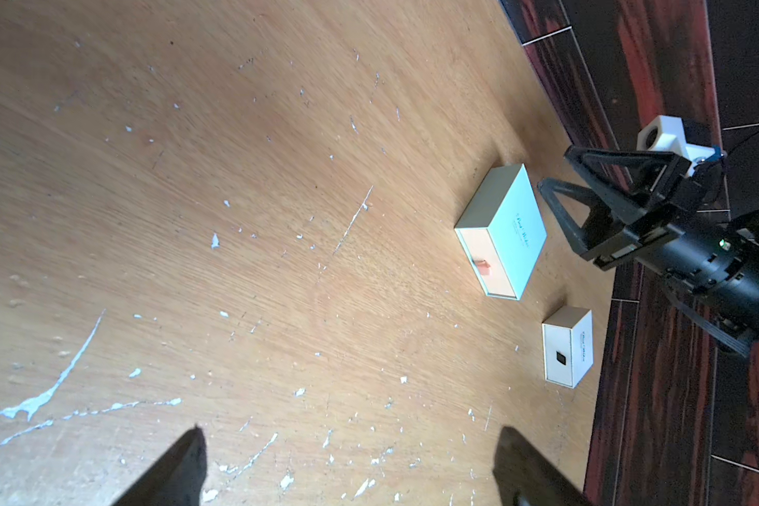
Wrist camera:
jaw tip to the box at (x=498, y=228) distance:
28.6 centimeters.
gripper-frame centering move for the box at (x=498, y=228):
Right: 15.1 centimeters; down: 4.8 centimeters.
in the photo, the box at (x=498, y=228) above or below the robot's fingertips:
Above.
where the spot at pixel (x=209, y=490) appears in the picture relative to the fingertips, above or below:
Below.
